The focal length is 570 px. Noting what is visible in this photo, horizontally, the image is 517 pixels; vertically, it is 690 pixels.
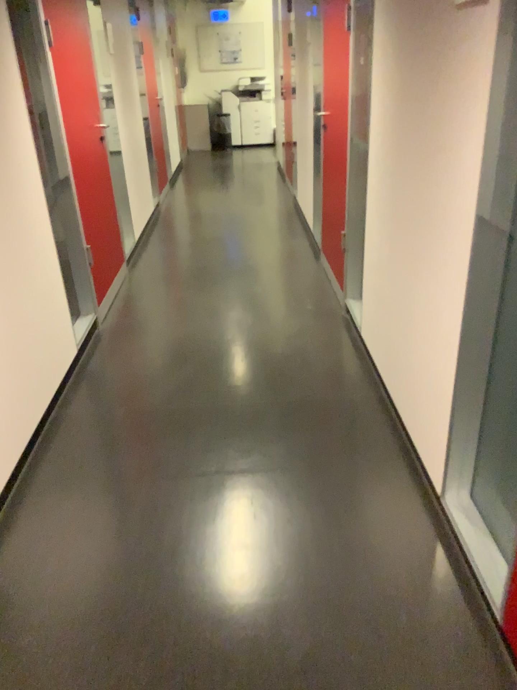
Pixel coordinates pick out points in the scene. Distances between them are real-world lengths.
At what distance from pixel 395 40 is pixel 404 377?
1.24m

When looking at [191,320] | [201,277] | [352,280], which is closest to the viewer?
[352,280]

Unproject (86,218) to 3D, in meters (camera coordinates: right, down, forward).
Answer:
(-1.02, -0.71, 3.38)

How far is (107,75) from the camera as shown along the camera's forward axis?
153 inches

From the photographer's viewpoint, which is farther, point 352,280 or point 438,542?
point 352,280

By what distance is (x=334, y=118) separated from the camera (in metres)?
3.38

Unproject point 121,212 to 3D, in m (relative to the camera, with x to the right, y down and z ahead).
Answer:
(-1.01, -0.93, 4.22)

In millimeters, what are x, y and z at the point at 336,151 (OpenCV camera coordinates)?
(469, -1102, 3350)

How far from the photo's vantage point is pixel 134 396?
8.85 ft

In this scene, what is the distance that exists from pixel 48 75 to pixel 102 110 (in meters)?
1.02

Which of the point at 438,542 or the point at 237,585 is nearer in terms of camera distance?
the point at 237,585

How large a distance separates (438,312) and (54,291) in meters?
1.74

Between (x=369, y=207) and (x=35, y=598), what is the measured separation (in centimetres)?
213

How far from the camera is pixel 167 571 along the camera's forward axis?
5.71ft

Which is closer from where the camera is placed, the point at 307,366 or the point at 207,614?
the point at 207,614

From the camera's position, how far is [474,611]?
1558mm

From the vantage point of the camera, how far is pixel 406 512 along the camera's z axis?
75.6 inches

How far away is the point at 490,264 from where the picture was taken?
144 centimetres

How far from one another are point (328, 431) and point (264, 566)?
2.48ft

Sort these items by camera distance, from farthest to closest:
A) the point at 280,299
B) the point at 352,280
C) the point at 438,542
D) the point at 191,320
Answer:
the point at 280,299 → the point at 191,320 → the point at 352,280 → the point at 438,542

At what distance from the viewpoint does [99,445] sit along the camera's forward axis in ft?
7.70

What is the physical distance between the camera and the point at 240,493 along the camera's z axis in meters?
2.04

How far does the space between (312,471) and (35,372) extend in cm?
120
